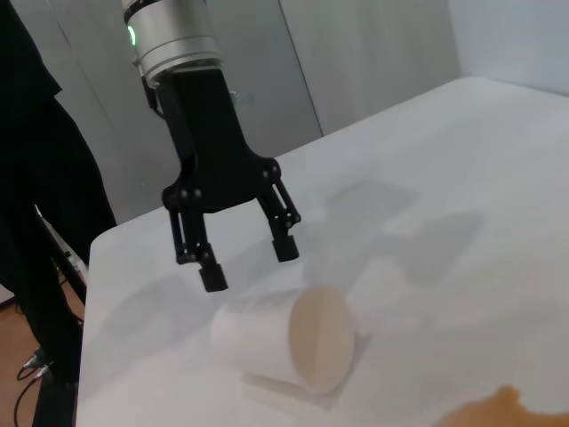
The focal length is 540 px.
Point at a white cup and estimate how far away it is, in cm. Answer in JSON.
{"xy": [293, 337], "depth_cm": 34.3}
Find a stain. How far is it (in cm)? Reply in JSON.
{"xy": [500, 409], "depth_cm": 32.0}
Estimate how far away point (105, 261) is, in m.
0.663
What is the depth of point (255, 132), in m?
2.061
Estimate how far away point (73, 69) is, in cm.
180.3
